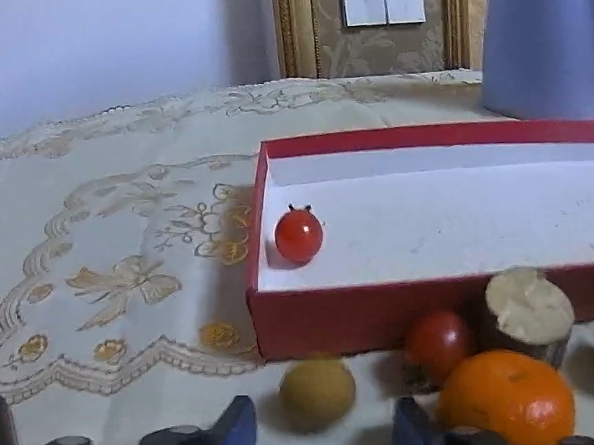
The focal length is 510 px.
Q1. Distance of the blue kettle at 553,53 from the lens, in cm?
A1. Looks like 43.1 cm.

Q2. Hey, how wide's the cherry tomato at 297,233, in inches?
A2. I'd say 1.0 in.

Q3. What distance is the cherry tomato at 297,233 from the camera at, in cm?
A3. The cherry tomato at 297,233 sits about 25.6 cm away.

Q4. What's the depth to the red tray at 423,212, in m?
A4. I'd estimate 0.305 m.

